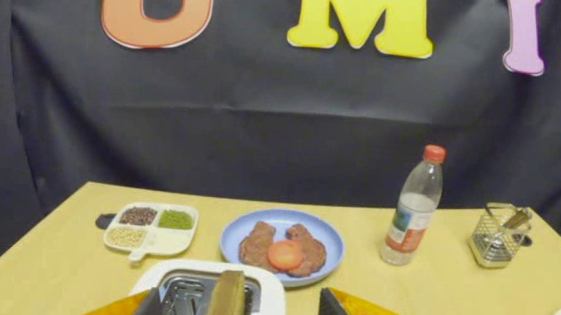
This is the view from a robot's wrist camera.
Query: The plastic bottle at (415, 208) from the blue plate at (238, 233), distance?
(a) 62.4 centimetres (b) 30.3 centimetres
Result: b
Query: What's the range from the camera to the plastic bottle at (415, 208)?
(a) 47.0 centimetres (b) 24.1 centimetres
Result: a
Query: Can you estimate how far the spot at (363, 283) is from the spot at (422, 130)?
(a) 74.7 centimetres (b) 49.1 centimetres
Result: b
